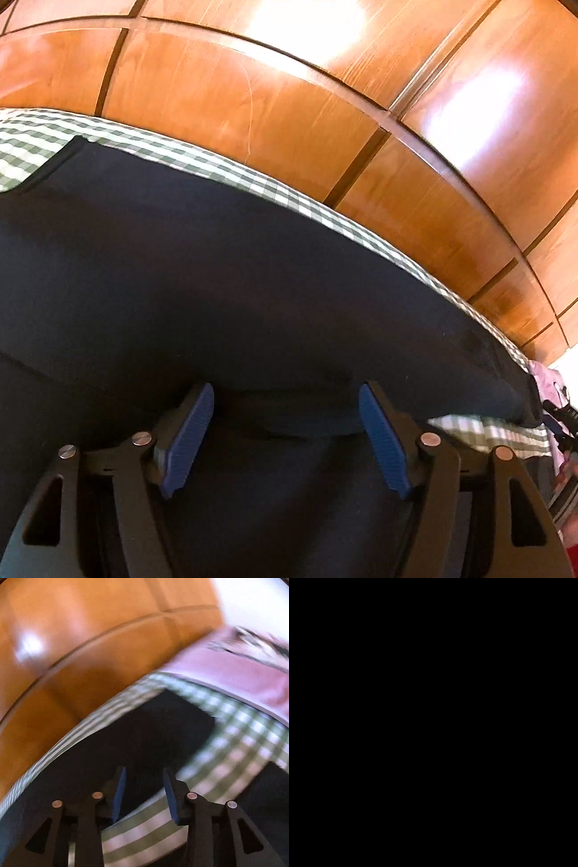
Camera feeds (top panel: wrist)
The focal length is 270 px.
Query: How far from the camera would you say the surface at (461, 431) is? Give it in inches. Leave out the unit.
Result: 7.2
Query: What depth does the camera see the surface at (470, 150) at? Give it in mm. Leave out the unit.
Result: 288
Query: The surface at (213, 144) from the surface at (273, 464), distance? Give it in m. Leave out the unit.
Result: 0.358
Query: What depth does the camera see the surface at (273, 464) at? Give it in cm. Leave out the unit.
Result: 10.8
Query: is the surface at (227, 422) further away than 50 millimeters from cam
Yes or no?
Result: Yes
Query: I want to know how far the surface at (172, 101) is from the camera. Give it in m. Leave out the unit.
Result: 0.272
